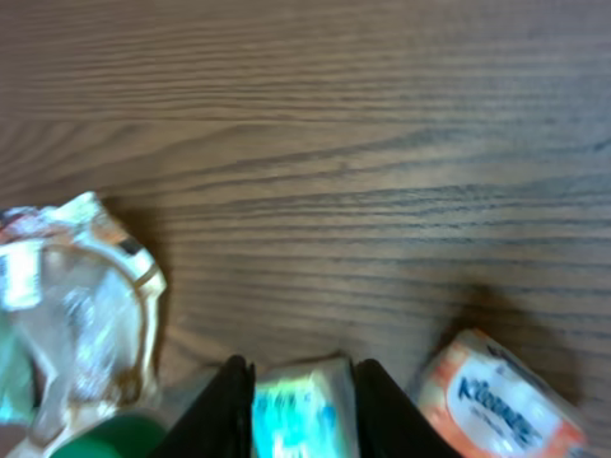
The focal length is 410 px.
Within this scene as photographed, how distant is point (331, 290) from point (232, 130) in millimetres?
101

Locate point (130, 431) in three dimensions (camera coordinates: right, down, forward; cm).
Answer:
(-6.9, 8.0, 16.3)

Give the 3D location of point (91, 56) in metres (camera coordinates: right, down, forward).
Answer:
(-0.141, -0.113, 0.272)

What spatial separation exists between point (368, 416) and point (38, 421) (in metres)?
0.287

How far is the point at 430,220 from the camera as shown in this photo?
17.9 cm

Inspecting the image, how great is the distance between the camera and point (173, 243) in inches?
9.66

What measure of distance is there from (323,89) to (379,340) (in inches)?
4.80

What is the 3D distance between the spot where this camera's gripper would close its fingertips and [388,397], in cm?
2.7

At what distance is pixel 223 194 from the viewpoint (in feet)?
0.747

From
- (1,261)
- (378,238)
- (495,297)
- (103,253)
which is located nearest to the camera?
(495,297)

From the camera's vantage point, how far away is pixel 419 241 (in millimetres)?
181

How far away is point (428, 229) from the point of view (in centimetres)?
17.9

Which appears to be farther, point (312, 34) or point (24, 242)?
point (24, 242)

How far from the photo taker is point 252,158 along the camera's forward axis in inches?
8.59

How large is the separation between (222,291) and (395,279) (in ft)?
0.322

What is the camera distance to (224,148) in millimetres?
226

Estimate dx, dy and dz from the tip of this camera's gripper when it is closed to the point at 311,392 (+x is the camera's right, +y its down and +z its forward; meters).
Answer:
(0.001, 0.036, 0.083)

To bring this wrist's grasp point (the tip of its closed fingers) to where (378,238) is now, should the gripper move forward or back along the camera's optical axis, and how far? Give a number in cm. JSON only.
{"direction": "forward", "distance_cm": 9.4}

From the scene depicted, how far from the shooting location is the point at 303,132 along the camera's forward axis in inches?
8.05

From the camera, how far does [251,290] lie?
8.73 inches

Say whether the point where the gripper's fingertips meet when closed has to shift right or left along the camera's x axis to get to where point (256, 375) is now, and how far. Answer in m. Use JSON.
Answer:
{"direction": "left", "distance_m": 0.028}

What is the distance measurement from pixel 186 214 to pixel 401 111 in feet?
0.436

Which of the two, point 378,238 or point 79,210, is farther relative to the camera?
point 79,210

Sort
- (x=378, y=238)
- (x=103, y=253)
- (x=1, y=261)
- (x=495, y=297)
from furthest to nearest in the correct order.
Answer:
(x=1, y=261) → (x=103, y=253) → (x=378, y=238) → (x=495, y=297)

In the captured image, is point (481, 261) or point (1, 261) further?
point (1, 261)

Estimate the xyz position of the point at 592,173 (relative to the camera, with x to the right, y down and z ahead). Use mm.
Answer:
(108, -21, 151)
